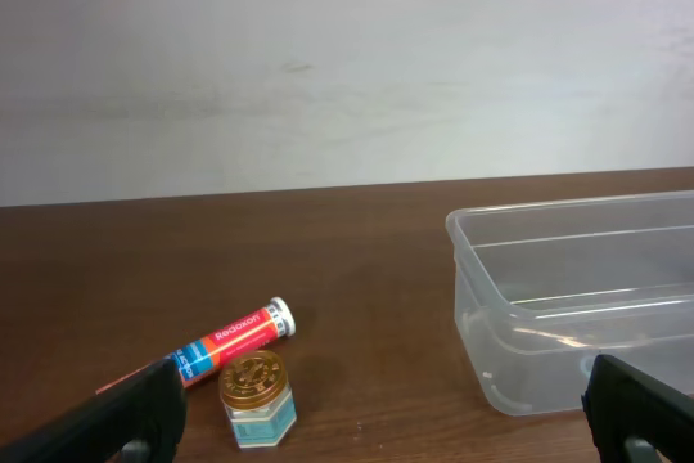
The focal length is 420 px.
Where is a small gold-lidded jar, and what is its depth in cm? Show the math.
Position in the image: (255, 390)
Endpoints: (225, 408), (291, 392)
Apparent span = √((291 - 225)² + (408 - 392)²) = 68 px
Actual span ≈ 3.9 cm
Depth = focal length × actual span / apparent span = 420 × 3.9 / 68 = 24.1 cm
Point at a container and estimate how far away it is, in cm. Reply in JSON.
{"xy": [623, 277], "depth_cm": 38.3}
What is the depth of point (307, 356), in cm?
33.3
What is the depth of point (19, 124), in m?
0.532
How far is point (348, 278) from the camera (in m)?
0.424
